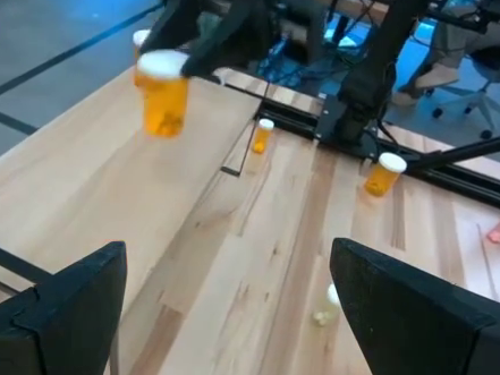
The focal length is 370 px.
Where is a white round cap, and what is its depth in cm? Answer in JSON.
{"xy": [160, 64], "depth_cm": 30.3}
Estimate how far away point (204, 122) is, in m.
0.47
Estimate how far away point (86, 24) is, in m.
3.07
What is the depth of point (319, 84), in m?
2.66
